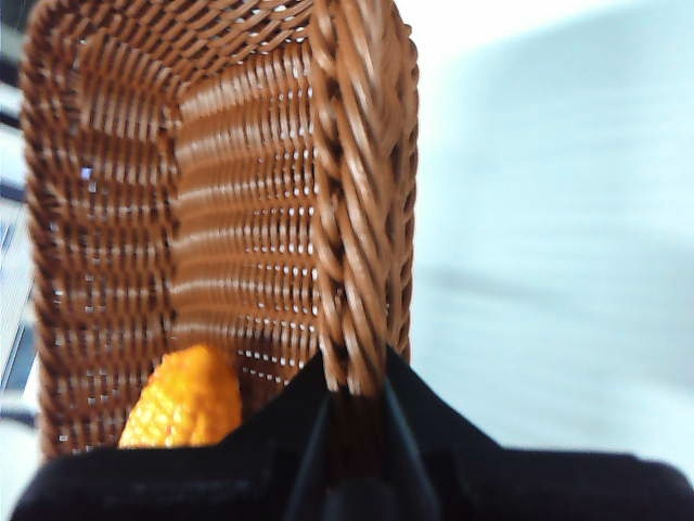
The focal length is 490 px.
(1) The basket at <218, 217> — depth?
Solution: Approximately 236 millimetres
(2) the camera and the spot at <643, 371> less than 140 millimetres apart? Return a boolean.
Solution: False
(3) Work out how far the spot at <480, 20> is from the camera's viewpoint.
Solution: Approximately 362 millimetres
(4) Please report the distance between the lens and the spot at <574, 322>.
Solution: Approximately 268 millimetres
